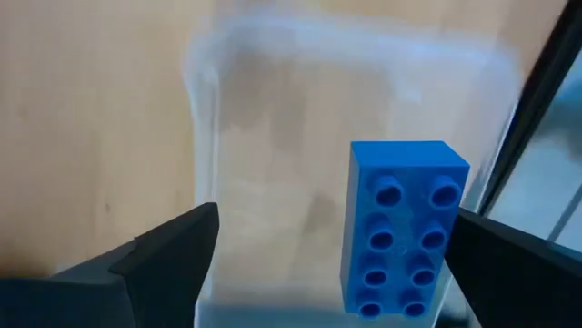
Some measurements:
[INFO] the blue block L/R of the jaws: right
[INFO] Cam view up-or-down from the gripper's centerline for the blue block: up
